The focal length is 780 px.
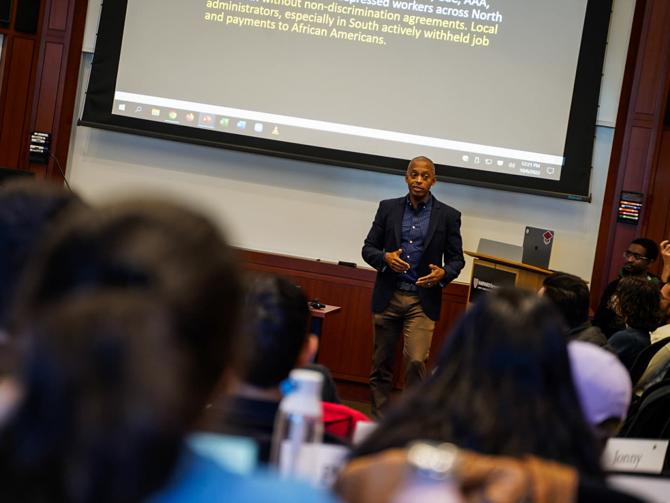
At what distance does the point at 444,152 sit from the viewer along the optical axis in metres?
6.23

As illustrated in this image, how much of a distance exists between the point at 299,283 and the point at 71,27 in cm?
286

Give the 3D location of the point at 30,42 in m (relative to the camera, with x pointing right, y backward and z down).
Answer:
(-2.54, -6.60, -1.75)

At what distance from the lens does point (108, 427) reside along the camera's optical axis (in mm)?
634

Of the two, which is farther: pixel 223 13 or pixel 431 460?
pixel 223 13

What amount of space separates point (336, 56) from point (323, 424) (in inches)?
196

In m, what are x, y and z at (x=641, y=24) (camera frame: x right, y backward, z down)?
(2.43, -6.12, -1.80)

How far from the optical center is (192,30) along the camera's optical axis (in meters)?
6.44

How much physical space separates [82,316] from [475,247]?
5976 millimetres

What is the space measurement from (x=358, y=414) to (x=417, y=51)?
4821mm

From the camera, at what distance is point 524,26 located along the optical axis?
6151mm

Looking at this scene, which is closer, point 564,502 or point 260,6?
point 564,502

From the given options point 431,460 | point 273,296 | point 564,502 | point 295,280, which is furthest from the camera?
point 295,280

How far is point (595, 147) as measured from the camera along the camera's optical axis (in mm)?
6269

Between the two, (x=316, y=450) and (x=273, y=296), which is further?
(x=273, y=296)

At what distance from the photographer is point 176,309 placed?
2.26 feet

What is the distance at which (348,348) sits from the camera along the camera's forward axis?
6115mm

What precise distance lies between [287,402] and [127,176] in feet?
19.1

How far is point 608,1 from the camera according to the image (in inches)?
238

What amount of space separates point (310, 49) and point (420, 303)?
8.15ft

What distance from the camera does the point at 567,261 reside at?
636 centimetres

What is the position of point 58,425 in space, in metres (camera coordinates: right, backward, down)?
(-0.23, -0.64, 0.14)

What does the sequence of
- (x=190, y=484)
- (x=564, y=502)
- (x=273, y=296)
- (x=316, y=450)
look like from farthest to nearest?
(x=273, y=296), (x=316, y=450), (x=564, y=502), (x=190, y=484)
